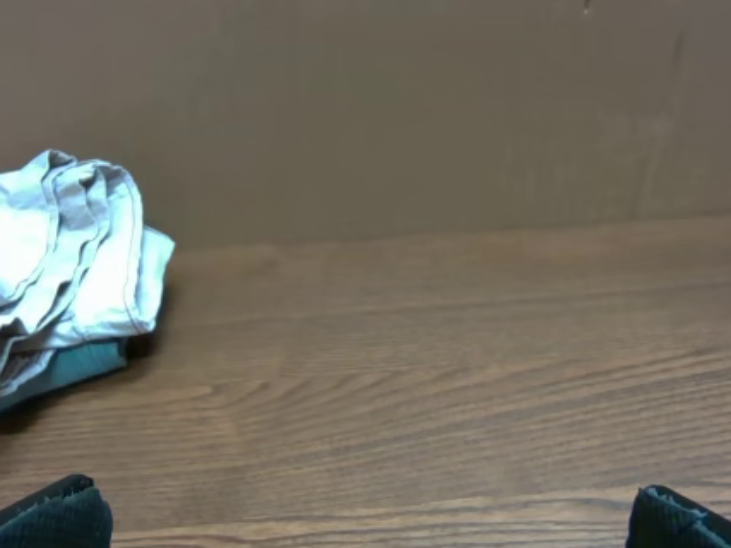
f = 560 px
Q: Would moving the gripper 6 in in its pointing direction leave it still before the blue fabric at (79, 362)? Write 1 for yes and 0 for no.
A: 1
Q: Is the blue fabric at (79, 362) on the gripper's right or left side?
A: left
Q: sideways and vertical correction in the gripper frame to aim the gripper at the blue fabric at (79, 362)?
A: left 7.9 in / down 5.1 in
